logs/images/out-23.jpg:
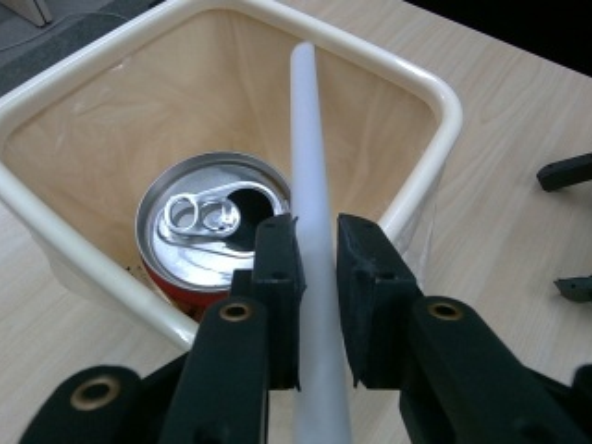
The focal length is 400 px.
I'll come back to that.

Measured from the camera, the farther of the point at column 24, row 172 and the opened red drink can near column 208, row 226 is the point at column 24, row 172.
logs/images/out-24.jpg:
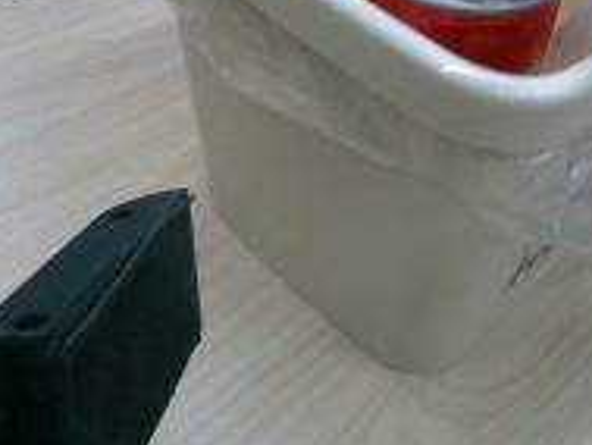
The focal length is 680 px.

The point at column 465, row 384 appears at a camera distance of 26cm.
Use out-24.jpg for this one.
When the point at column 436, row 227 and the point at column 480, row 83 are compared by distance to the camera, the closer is the point at column 480, row 83.
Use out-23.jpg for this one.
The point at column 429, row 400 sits 7cm from the camera.
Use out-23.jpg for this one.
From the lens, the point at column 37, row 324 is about 26cm away.
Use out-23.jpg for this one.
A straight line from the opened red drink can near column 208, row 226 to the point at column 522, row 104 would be 38cm long.
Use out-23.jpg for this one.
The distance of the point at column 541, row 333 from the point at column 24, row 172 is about 32cm.
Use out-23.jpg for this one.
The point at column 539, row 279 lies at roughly 30cm from the camera.
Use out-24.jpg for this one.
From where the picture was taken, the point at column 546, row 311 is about 28cm away.
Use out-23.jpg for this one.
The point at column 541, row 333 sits 28cm from the camera.
